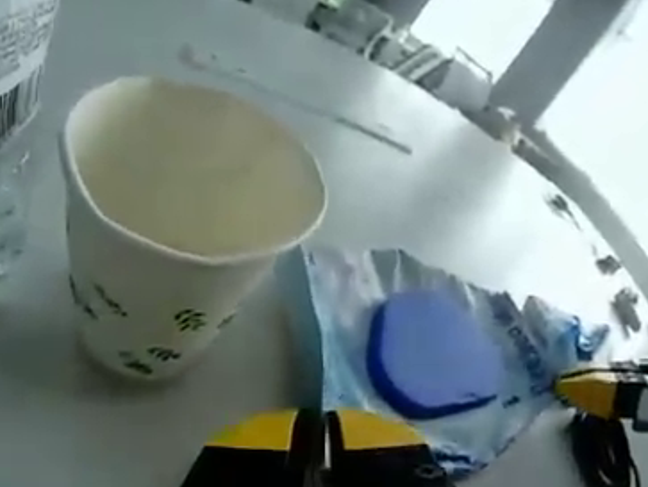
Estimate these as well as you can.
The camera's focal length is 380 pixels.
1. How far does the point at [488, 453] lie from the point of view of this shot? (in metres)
0.164 metres
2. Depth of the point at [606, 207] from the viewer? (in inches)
73.6 inches
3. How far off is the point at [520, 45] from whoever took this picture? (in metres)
2.569 metres
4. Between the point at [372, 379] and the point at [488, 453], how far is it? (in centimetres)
8.3 centimetres
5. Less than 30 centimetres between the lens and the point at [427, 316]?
yep
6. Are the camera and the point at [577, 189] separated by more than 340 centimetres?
nope
